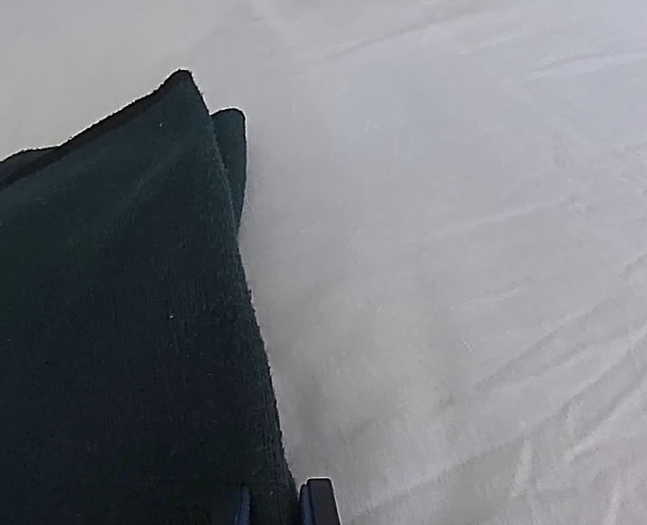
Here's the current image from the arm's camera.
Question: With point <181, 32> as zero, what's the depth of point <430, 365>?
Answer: -26.8 centimetres

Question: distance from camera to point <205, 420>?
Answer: 16.0 centimetres

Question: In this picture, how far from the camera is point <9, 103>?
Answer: 42.8 centimetres

